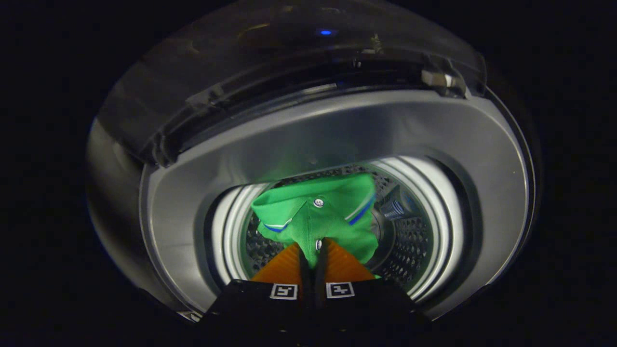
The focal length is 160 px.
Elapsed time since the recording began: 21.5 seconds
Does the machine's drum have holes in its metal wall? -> Yes, it does.
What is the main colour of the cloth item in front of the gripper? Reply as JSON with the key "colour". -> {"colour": "green"}
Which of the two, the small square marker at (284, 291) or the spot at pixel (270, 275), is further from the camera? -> The spot at pixel (270, 275) is the farther one.
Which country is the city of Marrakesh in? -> Marrakesh is in Morocco.
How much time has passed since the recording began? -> 21.5 seconds have passed since the recording began.
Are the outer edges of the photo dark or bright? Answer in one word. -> Dark
